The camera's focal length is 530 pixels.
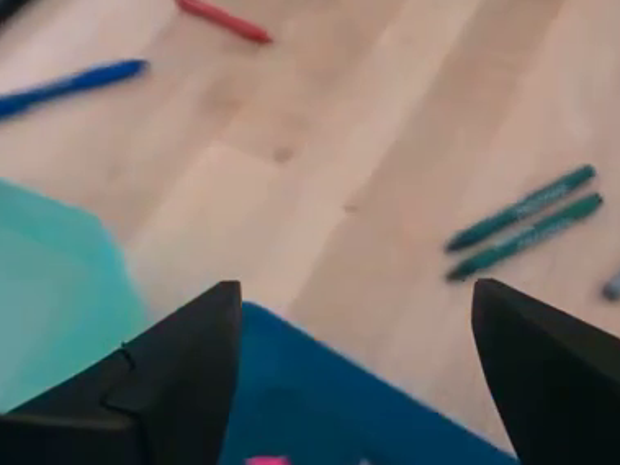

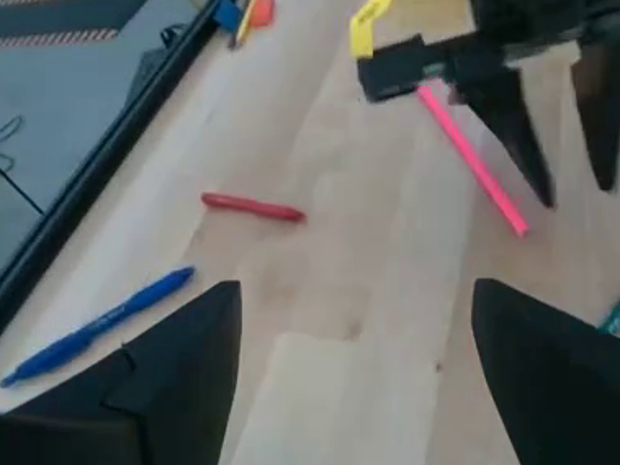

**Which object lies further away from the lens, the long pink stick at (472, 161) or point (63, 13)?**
point (63, 13)

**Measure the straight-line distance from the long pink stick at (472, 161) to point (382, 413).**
6.9in

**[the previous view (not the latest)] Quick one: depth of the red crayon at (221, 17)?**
13.8in

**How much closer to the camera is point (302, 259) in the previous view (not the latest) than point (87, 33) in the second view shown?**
98.3in

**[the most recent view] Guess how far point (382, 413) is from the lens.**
10.4in

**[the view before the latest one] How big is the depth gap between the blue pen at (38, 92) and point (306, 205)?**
2.1in

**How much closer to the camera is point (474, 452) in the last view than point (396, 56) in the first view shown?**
3.3in

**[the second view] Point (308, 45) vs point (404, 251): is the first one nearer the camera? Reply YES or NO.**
NO

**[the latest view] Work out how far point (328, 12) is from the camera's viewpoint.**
20.6in

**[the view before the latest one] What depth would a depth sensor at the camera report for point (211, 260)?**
10.6in

